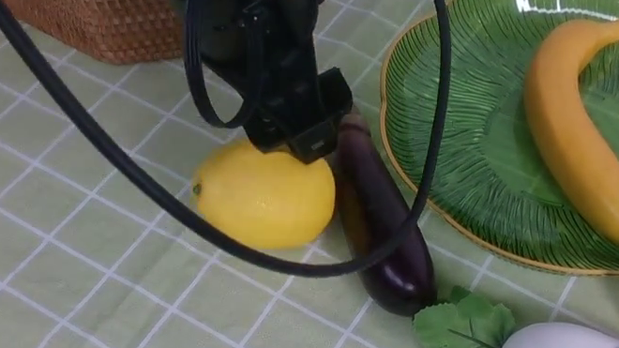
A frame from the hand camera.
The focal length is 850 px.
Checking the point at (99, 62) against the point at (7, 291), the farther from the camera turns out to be the point at (99, 62).
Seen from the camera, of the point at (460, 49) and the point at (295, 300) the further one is the point at (460, 49).
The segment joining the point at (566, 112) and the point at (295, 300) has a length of 21 centimetres.
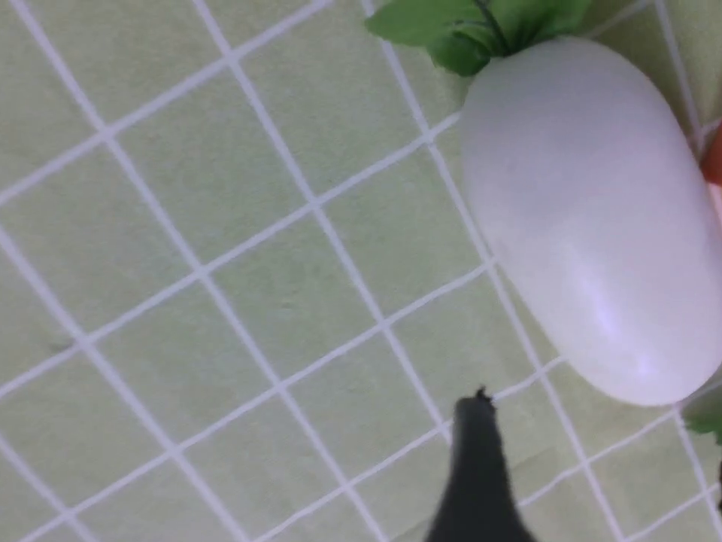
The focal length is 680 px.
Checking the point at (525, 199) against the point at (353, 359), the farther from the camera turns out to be the point at (353, 359).
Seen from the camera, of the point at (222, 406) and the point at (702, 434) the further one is the point at (702, 434).
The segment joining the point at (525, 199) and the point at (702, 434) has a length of 16 centimetres.
